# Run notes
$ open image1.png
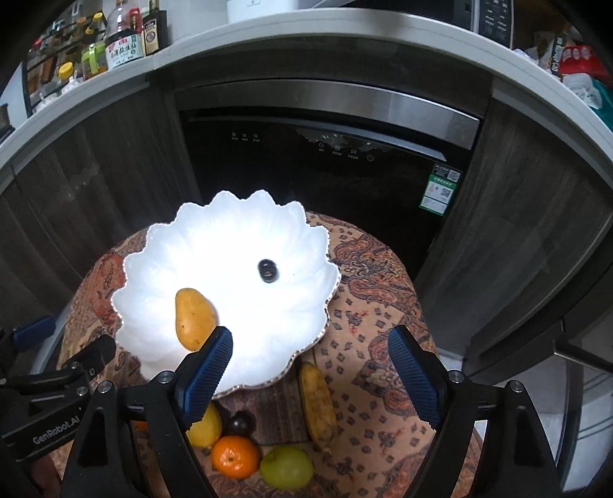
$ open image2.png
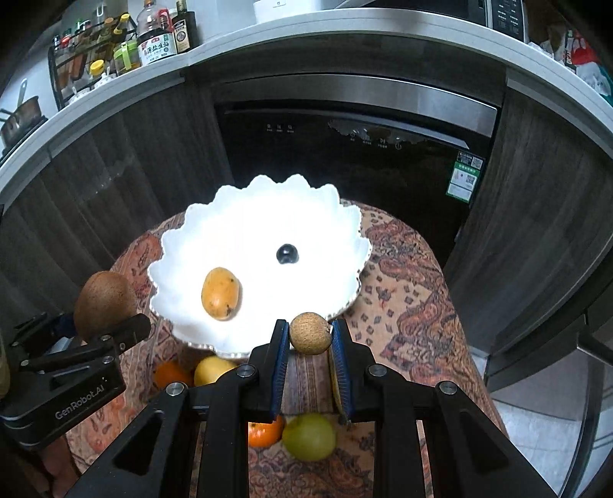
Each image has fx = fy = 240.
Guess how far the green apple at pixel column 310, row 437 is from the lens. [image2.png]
About 6.3 in from the camera.
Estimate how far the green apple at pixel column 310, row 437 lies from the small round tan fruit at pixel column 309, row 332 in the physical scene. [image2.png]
Approximately 4.8 in.
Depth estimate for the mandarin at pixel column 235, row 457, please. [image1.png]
Somewhere near 6.1 in.
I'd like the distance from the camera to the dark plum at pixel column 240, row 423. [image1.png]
The dark plum at pixel column 240, row 423 sits about 7.4 in away.
